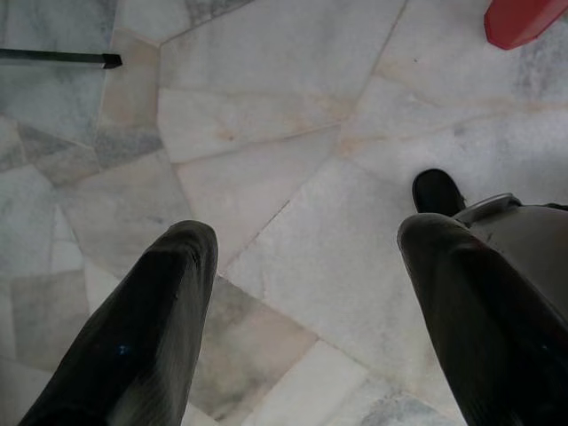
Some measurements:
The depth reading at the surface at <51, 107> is 81.2 centimetres.
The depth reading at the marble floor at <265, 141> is 67.9 centimetres.
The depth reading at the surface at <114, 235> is 80.9 centimetres.
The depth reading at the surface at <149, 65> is 72.3 centimetres.
